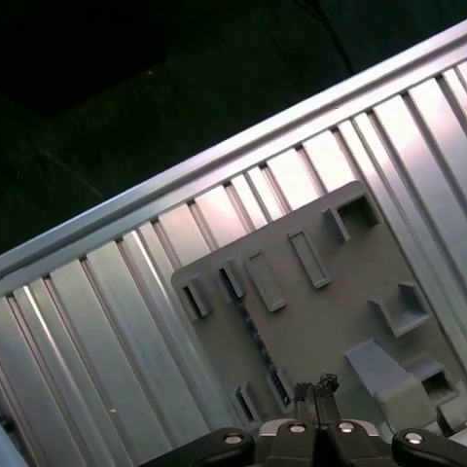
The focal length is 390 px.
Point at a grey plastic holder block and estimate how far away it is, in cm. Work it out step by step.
Location: (400, 394)
Edge pixels: (373, 397), (409, 374)
Size in pixels = √((409 − 373)² + (397 − 374)²) = 43 px
Real size ≈ 2.7 cm
Distance = focal length × real size / size in pixels = 390 × 2.7 / 43 = 24.5 cm
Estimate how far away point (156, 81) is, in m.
1.211
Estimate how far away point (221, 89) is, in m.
1.208
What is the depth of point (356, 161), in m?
0.380
